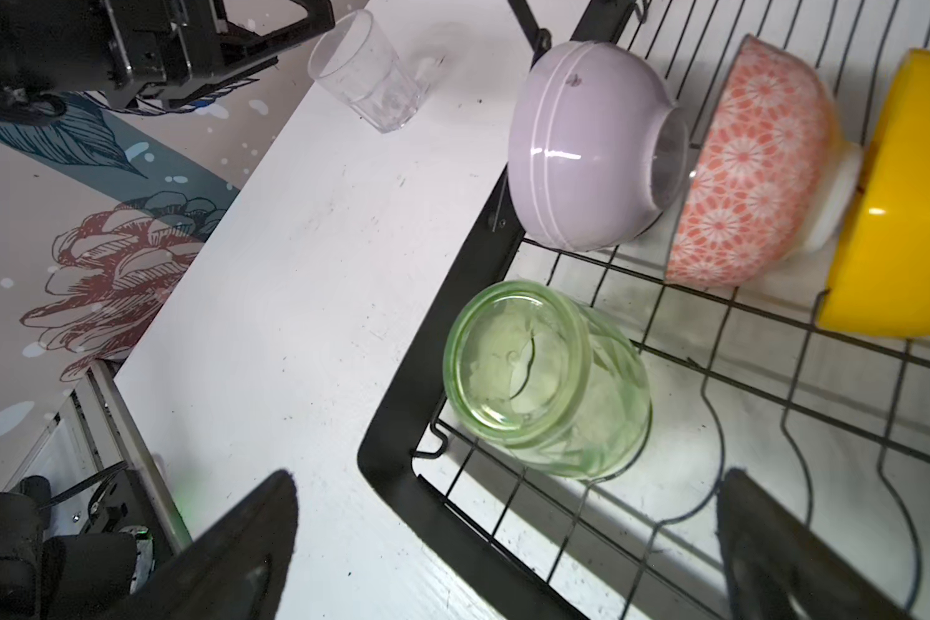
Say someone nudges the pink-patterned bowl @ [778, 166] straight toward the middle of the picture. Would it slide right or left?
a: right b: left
b
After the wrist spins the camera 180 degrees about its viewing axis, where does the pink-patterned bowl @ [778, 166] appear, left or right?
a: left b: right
a
